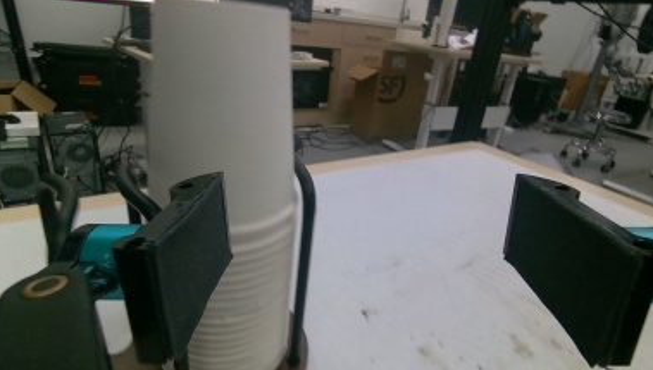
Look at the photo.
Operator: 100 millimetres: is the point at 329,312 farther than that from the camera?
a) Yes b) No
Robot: a)
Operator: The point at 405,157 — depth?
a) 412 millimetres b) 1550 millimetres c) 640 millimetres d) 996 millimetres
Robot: c)
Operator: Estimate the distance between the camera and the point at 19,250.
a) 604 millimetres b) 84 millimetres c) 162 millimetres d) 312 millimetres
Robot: d)
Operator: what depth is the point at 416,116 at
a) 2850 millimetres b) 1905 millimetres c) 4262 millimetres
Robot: a)
